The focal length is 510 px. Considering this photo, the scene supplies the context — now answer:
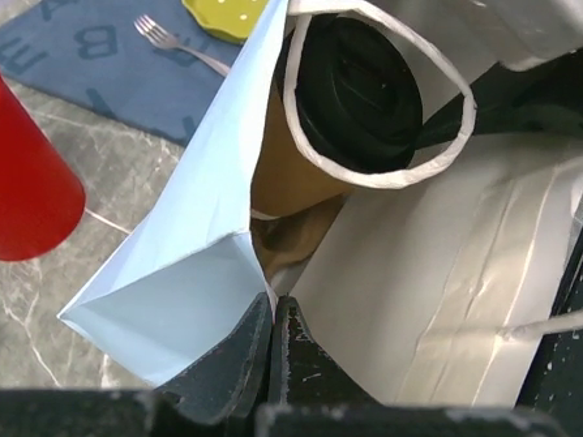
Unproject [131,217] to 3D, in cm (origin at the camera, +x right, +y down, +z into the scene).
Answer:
(-14.4, -0.1, 46.3)

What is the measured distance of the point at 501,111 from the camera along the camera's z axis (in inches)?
7.84

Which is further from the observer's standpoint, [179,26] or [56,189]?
[179,26]

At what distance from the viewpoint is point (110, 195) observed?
0.479m

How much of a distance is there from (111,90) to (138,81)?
0.030 meters

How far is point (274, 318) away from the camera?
12.4cm

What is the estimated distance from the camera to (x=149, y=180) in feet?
1.586

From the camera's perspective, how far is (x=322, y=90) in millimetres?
233

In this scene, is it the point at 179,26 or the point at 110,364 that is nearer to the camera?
the point at 110,364

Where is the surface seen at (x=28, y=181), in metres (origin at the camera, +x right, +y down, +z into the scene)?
(-0.206, -0.028, 0.402)

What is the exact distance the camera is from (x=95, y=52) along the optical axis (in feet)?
1.894

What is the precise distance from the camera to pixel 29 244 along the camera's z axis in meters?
0.436

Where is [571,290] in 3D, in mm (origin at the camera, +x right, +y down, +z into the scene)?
(218, 56, 388)

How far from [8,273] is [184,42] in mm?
303

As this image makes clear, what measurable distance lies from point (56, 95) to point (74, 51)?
0.063 m

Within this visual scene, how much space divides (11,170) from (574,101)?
0.372m

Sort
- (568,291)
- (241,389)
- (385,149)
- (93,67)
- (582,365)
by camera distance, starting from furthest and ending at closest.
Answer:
(93,67) > (568,291) > (582,365) > (385,149) > (241,389)

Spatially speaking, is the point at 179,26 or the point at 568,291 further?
the point at 179,26

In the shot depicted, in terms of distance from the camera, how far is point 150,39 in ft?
1.908

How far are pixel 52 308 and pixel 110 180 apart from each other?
0.132 meters

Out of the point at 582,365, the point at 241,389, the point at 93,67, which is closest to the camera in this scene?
the point at 241,389

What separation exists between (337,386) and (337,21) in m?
0.199

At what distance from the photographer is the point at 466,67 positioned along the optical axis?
0.783ft
